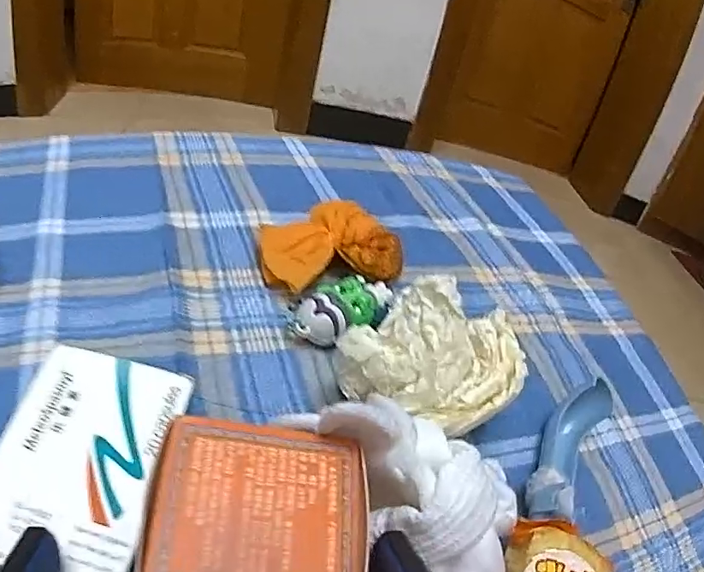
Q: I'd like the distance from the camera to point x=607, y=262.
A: Approximately 175.5 centimeters.
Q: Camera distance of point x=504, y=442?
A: Depth: 19.9 centimeters.
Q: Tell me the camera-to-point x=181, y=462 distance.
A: Depth: 10.6 centimeters.
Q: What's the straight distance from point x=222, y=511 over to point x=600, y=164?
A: The distance is about 237.2 centimeters.
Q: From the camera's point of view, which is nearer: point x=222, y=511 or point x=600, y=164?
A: Point x=222, y=511 sits closer.
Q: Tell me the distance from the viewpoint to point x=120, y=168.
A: Maybe 28.1 centimeters.
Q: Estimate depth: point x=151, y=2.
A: I'd say 163.1 centimeters.
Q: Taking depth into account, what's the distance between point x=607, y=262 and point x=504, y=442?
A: approx 179.3 centimeters
